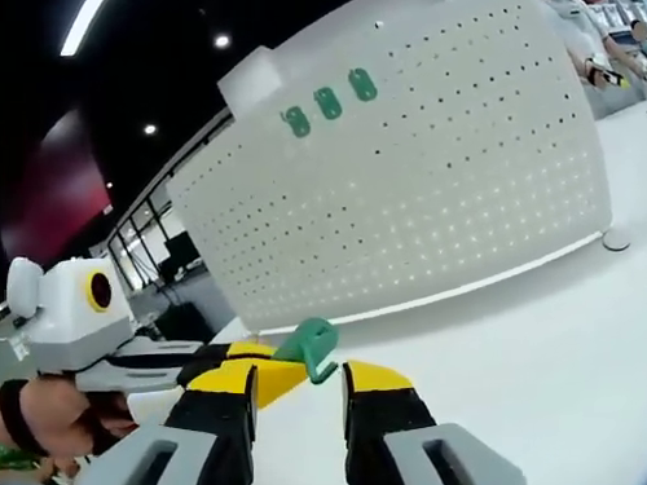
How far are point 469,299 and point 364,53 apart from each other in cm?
35.2

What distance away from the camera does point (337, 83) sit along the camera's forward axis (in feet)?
1.01

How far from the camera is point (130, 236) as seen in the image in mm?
5027

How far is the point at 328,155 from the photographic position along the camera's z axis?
35.3 cm

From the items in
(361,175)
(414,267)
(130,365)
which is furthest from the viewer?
(414,267)

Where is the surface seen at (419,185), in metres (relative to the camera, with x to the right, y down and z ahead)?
(0.123, -0.071, 0.328)

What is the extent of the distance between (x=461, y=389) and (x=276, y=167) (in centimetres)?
36.8

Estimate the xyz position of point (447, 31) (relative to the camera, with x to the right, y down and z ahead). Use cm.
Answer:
(15.8, -25.2, 23.3)

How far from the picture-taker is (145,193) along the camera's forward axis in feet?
14.76

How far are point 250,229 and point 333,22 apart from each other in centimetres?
283.9

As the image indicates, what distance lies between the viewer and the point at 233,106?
8.616 feet

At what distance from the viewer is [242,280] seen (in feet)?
1.64

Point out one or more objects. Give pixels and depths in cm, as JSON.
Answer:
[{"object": "green hook assembly", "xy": [311, 347], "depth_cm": 13.5}]

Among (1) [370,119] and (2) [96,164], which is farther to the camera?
(2) [96,164]

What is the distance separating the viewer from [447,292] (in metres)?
0.37

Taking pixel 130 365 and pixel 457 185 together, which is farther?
pixel 457 185

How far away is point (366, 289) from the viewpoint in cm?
41.6

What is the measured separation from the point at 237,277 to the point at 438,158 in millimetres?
403
